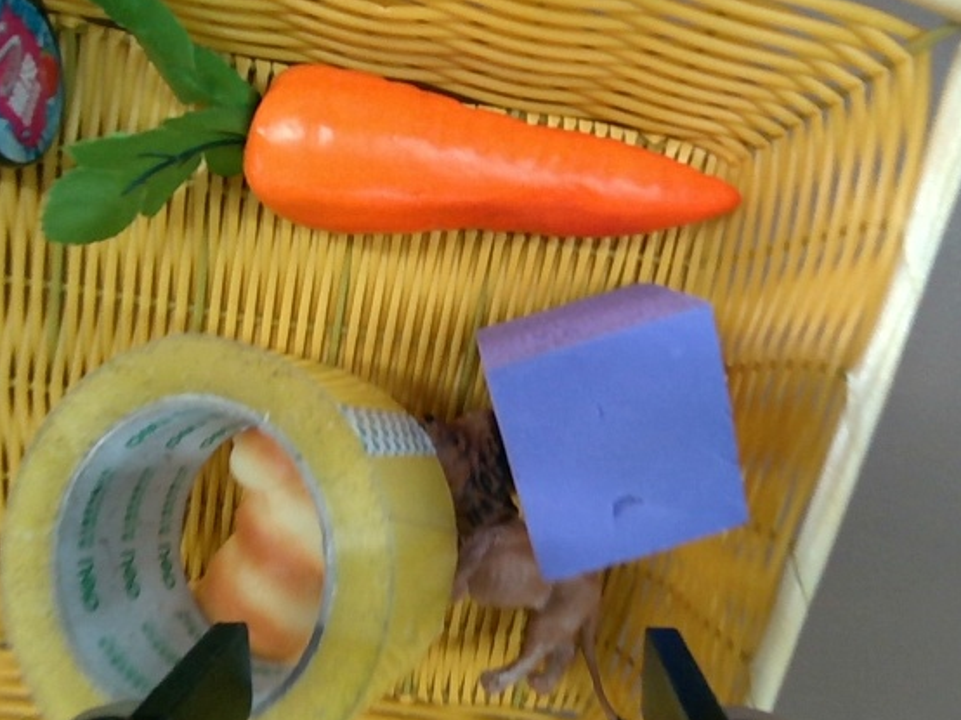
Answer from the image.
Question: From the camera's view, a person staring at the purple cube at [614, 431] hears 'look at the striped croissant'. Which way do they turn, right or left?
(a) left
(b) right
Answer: a

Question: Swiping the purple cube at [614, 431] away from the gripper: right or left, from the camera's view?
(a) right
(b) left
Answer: a

